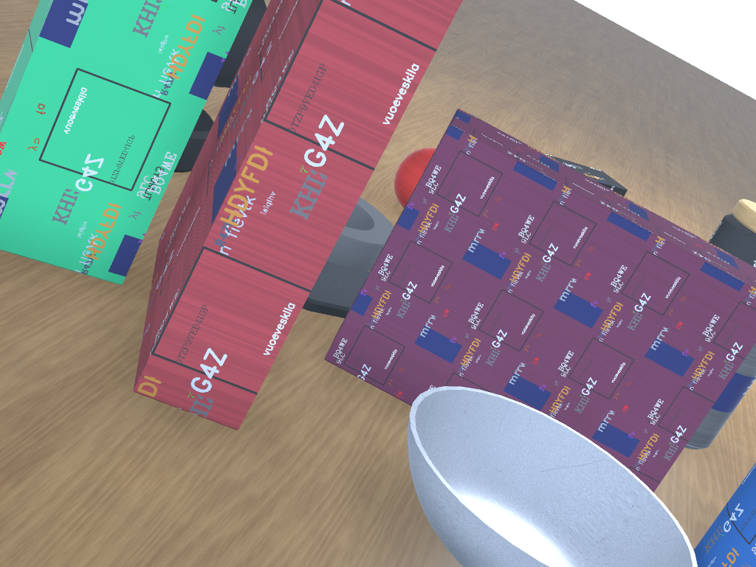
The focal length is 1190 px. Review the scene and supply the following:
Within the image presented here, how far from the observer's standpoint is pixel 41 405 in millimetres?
535

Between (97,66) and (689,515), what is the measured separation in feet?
1.526

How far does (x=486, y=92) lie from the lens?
1.880 metres

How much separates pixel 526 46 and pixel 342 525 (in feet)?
7.429

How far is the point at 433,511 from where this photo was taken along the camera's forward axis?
55.9 cm

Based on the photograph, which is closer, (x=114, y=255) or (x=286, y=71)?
(x=286, y=71)

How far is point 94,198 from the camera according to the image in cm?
64.7

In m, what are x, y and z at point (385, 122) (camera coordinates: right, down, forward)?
(0.004, -0.073, 0.539)

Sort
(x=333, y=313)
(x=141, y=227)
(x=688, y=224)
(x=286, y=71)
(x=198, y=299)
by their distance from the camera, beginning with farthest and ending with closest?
(x=688, y=224)
(x=333, y=313)
(x=141, y=227)
(x=198, y=299)
(x=286, y=71)

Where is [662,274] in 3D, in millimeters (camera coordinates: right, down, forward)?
(161, -5, 675)

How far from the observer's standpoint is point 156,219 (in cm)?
78.7

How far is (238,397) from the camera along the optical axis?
589 millimetres

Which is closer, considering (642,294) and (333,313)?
(642,294)

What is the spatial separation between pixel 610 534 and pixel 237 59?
43.8cm

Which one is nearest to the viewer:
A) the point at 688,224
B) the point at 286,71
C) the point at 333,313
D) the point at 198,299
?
the point at 286,71

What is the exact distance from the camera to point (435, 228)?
0.685 meters

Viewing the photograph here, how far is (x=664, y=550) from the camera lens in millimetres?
621

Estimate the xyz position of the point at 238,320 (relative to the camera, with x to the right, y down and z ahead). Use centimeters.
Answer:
(-6.7, 1.8, 57.2)

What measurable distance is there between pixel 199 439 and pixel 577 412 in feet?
0.800

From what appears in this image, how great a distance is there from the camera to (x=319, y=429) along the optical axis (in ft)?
2.100

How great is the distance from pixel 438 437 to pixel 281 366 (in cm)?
10.5

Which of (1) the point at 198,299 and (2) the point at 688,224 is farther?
(2) the point at 688,224
